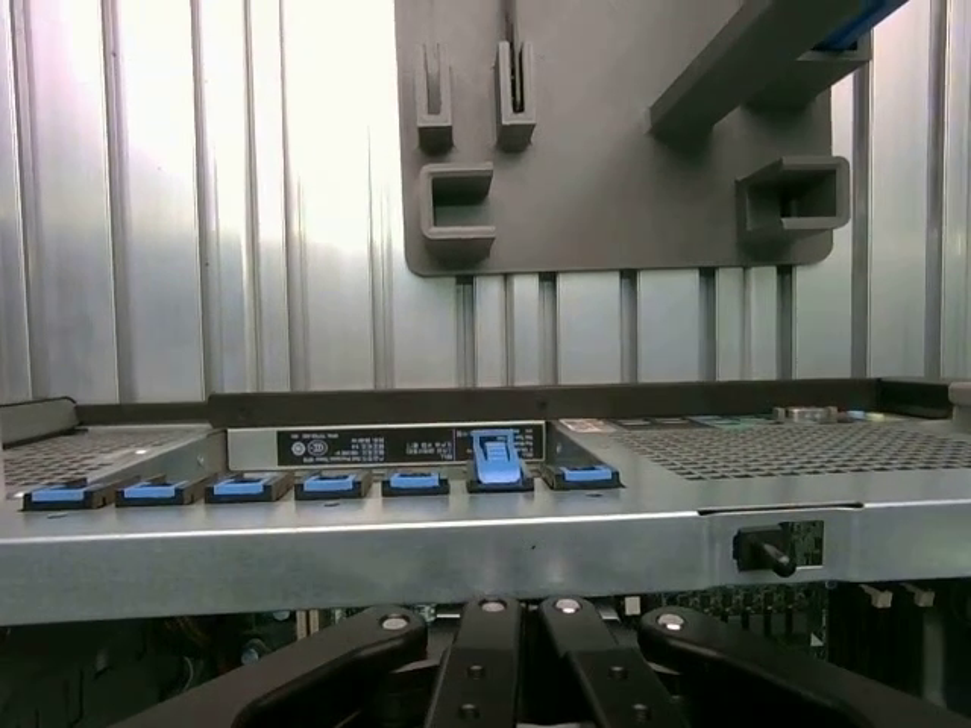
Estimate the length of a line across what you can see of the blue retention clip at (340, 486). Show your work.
Physical size ~ 1.8 cm
Edges: (295, 486), (370, 486)
Apparent size = 370 - 295 = 75 px
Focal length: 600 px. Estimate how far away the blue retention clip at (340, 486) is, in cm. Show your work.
Depth = focal length * physical size / apparent size = 600 * 1.8 / 75 = 14.4 cm
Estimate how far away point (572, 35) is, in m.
0.283
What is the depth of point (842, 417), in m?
0.268
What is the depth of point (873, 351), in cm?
30.3
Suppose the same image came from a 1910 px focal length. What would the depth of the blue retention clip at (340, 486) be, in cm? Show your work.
Depth = focal length * physical size / apparent size = 1910 * 1.8 / 75 = 45.8 cm
